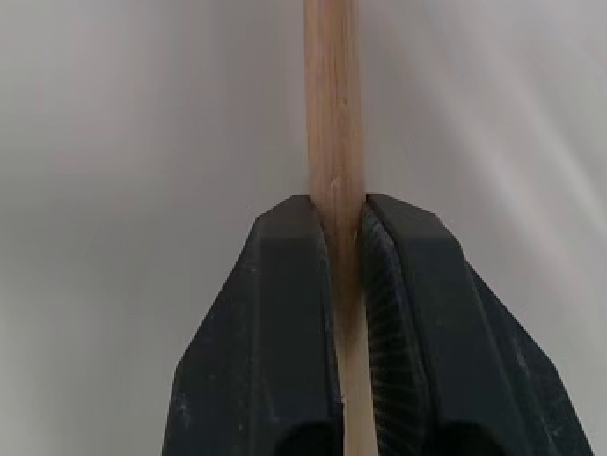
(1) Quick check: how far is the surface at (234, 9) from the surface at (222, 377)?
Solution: 6.4 cm
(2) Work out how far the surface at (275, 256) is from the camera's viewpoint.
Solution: 7.6 cm
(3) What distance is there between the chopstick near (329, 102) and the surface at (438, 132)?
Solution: 2.7 cm
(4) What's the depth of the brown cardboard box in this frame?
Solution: I don't see any brown cardboard box in this image.
